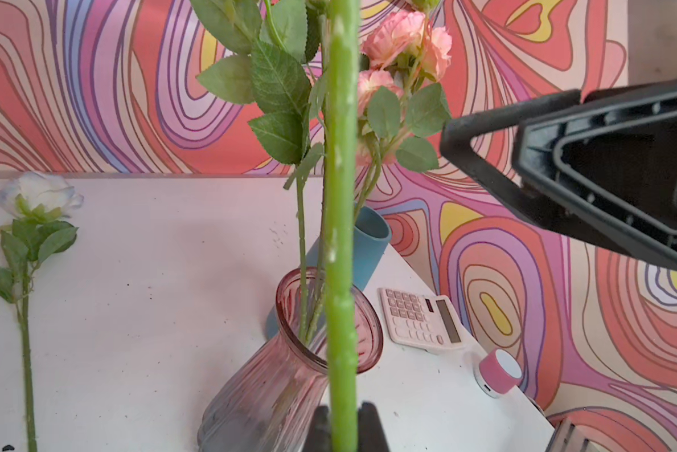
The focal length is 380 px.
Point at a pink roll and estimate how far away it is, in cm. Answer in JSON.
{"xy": [497, 373], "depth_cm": 66.3}
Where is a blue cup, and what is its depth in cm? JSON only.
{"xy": [368, 243], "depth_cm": 43.9}
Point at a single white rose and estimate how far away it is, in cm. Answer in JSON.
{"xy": [40, 198], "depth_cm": 47.6}
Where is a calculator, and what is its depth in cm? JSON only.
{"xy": [422, 318], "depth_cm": 71.3}
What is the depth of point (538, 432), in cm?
66.8
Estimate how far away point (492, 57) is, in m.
0.796
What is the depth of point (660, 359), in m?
0.644
